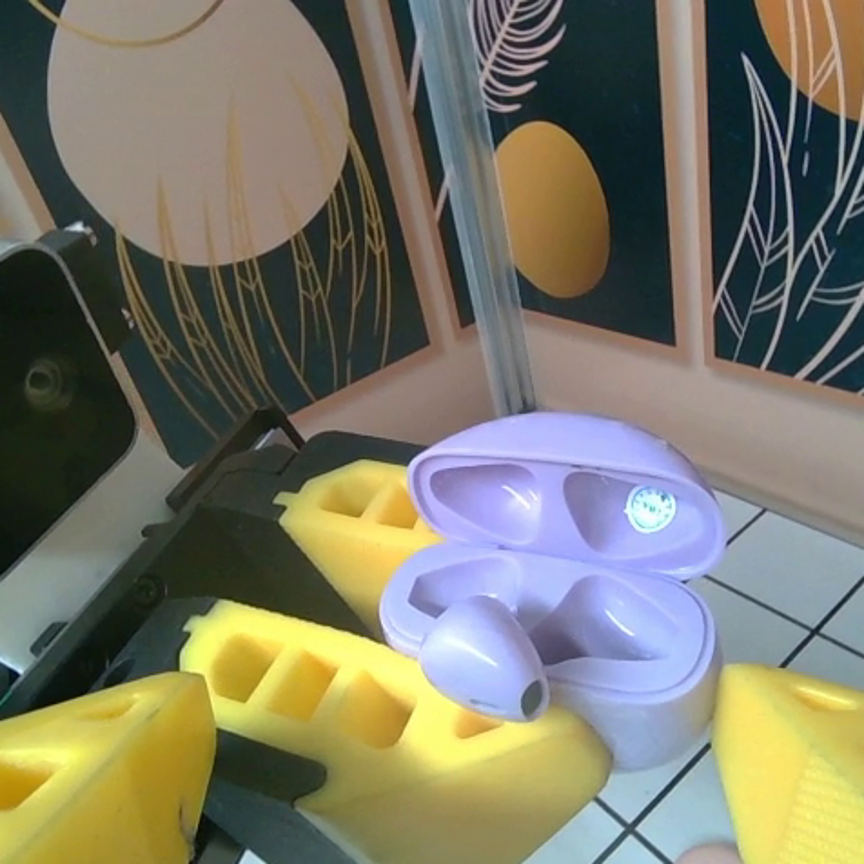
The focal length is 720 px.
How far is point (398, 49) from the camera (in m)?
0.69
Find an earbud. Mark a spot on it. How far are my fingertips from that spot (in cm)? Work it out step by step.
Where the fingertips would meet: at (461, 707), depth: about 9.3 cm
Earbud: at (480, 661), depth: about 8.4 cm
Ahead = object depth - fingertip depth = 8.4 - 9.3 = -0.9 cm
Right of the fingertips: about 0.2 cm
Down from the fingertips: about -0.9 cm
Total distance = sqrt(ahead^2 + right^2 + down^2) = sqrt((-0.9)^2 + 0.2^2 + (-0.9)^2) = 1.3 cm
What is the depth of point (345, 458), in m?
0.14
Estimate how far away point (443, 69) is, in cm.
70.5
